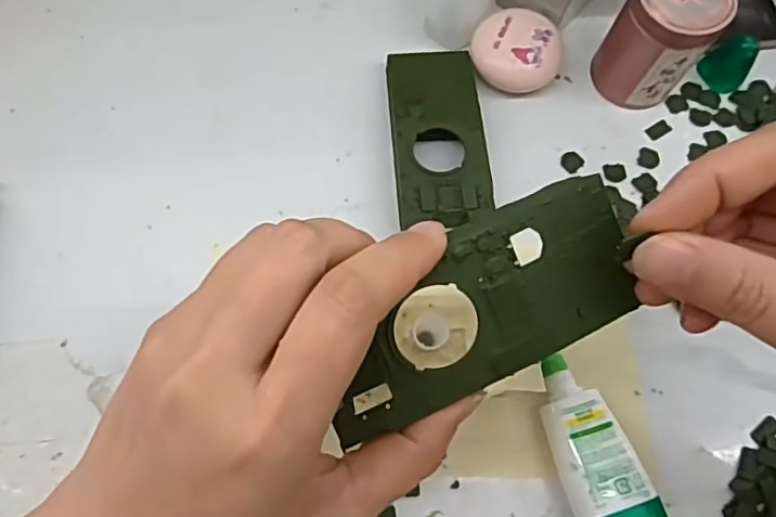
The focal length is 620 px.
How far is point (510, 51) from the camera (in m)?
0.325
